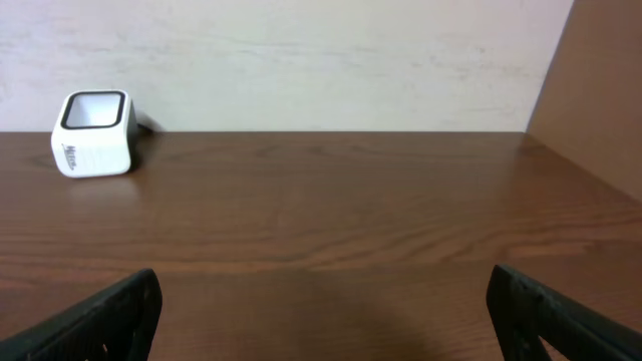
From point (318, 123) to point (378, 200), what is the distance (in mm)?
236

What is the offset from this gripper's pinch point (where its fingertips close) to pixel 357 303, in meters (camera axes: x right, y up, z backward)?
(0.035, -0.074, -0.191)

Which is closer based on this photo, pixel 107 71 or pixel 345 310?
pixel 345 310

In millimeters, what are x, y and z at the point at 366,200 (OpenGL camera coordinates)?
(64, -27, -428)

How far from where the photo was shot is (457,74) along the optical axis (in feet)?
1.95

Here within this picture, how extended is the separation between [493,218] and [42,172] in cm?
60.7

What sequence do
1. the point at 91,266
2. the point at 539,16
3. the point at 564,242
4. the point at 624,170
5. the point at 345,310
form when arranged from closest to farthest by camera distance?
the point at 345,310, the point at 91,266, the point at 564,242, the point at 624,170, the point at 539,16

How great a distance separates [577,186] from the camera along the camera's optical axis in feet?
1.61

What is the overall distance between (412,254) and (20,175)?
520mm

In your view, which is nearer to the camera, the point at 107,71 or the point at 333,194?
the point at 333,194

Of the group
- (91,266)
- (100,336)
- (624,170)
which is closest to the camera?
(100,336)

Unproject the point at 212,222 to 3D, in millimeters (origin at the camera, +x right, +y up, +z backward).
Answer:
(-122, -49, -374)

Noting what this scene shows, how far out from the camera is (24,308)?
26.6 centimetres

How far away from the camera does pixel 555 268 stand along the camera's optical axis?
1.095 feet

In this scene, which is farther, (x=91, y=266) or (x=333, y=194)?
(x=333, y=194)

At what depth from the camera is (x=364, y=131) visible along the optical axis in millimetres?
629

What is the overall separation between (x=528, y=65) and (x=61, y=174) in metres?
0.79

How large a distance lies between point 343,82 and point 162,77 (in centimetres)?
30.6

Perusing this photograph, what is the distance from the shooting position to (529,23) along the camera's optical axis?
0.56 meters

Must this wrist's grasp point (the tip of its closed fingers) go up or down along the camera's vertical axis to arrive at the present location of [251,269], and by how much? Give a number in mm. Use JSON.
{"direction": "down", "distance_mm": 52}

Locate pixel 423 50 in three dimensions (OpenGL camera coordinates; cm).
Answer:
(18.5, 22.4, -56.5)

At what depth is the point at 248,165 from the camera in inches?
19.38

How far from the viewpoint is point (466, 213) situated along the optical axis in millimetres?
412

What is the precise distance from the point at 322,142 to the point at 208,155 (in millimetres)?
194

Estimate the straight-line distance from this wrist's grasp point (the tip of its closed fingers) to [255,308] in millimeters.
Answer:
203

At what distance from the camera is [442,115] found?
0.63 metres

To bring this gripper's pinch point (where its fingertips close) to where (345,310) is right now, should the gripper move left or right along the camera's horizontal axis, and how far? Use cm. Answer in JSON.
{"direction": "right", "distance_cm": 2.4}
